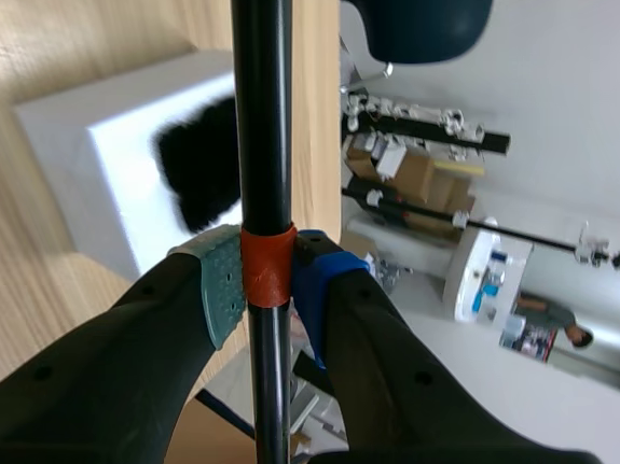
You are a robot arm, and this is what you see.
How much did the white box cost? The photo can't show that.
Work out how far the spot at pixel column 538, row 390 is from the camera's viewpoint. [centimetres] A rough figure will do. Seen from the camera, the spot at pixel column 538, row 390 lies at a depth of 209 cm.
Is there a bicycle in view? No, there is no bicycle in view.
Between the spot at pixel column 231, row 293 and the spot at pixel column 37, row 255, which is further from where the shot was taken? Of the spot at pixel column 37, row 255 and the spot at pixel column 231, row 293, the more distant from the viewpoint is the spot at pixel column 37, row 255.
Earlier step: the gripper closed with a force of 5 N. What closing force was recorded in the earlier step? 5 N.
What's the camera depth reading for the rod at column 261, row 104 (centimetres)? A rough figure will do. Seen from the camera, the rod at column 261, row 104 lies at a depth of 10 cm.
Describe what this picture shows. A gripper with two dark fingers is closed around a long black rod, with a white box on a wooden surface and a cluttered room in the background.
